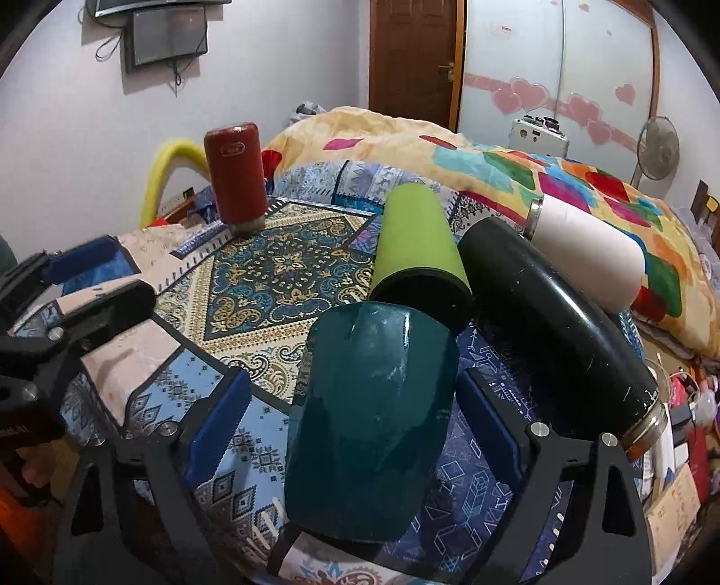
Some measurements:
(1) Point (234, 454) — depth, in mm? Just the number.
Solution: 124
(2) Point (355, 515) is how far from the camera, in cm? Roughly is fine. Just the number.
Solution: 7
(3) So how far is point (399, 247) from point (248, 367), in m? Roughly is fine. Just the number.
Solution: 0.12
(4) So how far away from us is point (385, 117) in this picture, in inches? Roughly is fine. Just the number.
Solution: 29
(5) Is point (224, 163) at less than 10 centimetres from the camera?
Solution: No.
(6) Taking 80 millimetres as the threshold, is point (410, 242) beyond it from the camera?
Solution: Yes.
